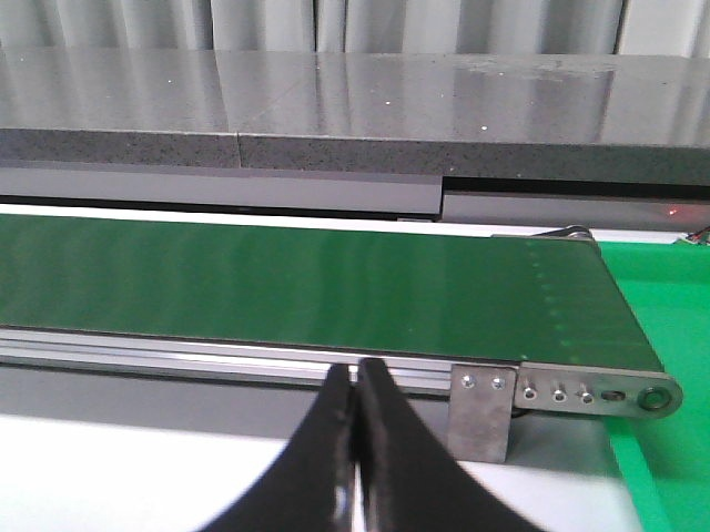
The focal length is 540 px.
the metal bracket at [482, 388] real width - 0.03 m
